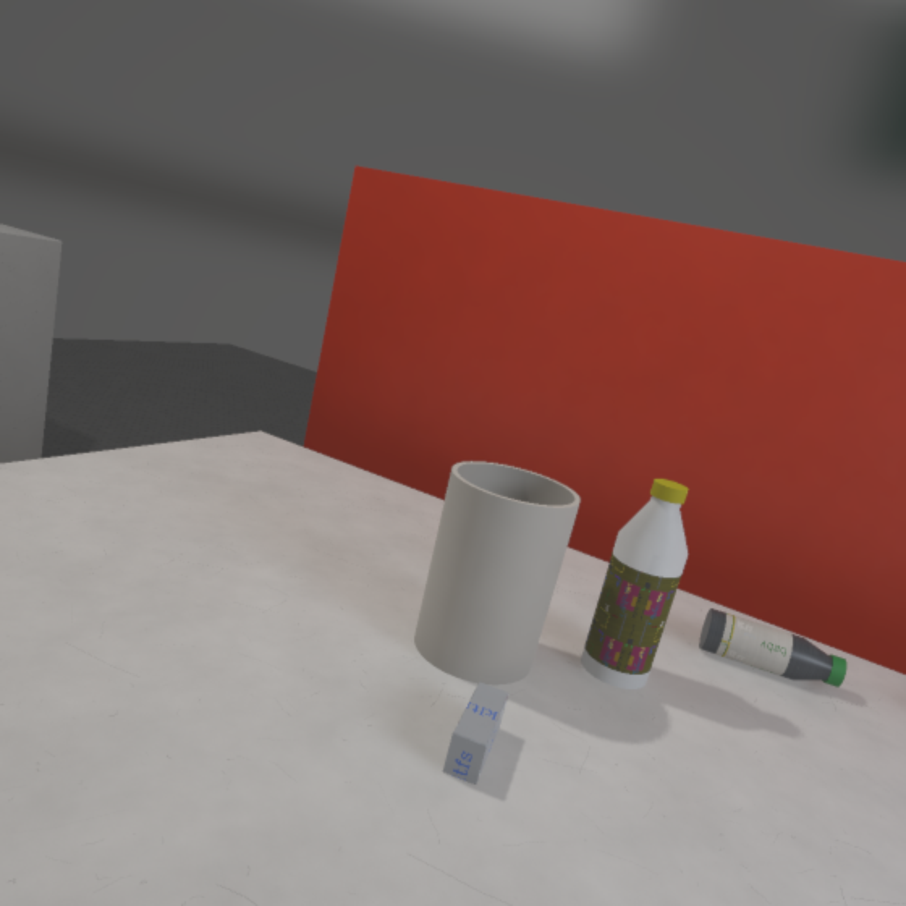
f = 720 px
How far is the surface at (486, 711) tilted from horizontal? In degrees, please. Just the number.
0

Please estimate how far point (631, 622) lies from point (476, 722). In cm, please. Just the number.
20.3

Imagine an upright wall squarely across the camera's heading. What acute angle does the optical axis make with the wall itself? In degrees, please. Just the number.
77

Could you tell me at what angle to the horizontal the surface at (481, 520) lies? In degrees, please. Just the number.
90

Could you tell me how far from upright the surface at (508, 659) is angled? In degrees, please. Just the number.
1

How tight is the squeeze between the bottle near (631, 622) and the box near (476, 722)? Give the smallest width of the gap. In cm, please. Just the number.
14.5

